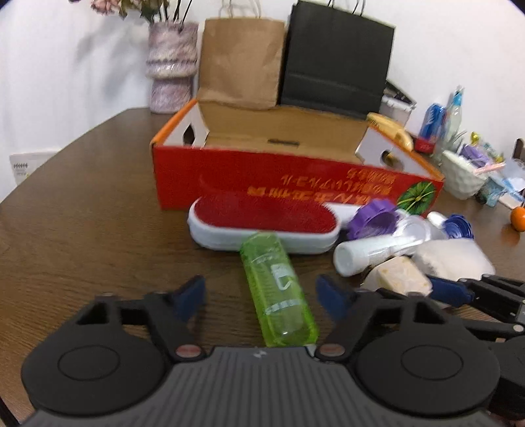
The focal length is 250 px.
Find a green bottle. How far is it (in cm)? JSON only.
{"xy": [287, 322], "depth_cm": 12.8}
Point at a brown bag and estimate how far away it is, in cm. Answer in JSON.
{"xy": [241, 54], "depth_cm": 50.2}
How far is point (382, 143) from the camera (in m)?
0.38
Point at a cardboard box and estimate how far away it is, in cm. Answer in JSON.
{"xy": [307, 168], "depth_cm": 21.7}
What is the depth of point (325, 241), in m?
0.20
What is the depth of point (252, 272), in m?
0.16
